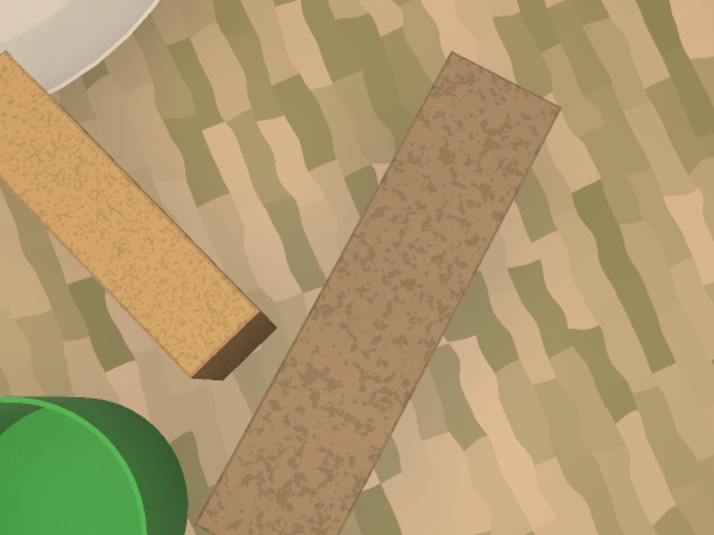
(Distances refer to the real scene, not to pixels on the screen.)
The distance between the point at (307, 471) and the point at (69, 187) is 9.6 centimeters.
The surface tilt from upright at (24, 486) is 90 deg.
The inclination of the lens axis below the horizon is 82 deg.
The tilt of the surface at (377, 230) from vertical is 90 deg.
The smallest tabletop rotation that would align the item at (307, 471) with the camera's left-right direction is 62 deg.
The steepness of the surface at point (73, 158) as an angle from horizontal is 0 deg.
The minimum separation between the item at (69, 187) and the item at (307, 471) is 1.1 centimeters.
